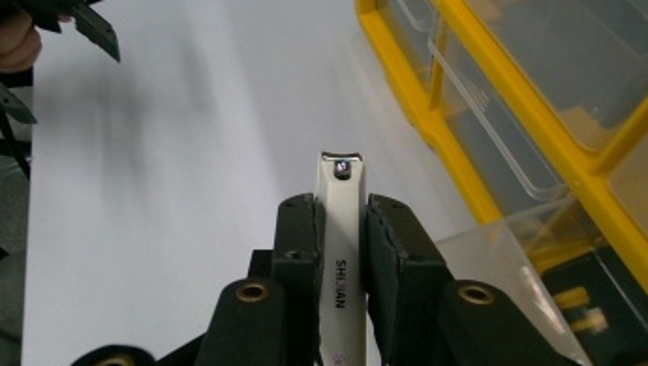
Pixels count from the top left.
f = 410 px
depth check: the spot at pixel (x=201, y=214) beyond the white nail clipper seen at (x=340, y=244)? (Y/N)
Y
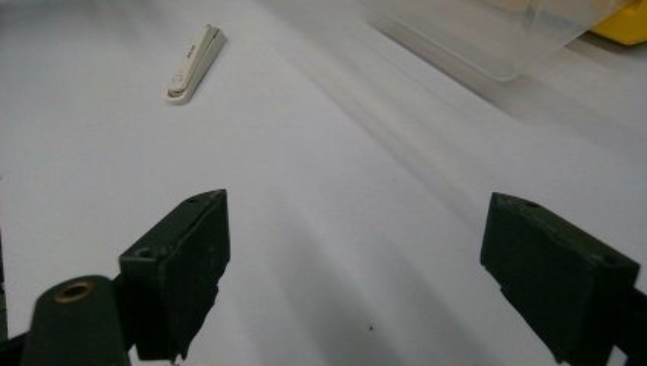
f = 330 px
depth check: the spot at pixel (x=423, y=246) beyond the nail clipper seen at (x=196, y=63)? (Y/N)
N
